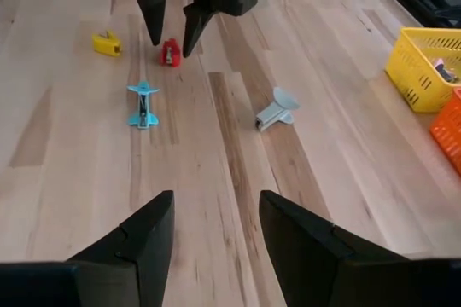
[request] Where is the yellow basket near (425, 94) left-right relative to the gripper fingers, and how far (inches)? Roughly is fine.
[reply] Right 11 inches
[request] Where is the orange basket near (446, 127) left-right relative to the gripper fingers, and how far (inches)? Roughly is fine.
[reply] Right 11 inches
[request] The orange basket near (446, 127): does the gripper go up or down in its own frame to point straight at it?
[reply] Down
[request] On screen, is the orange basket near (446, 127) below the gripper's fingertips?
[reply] No
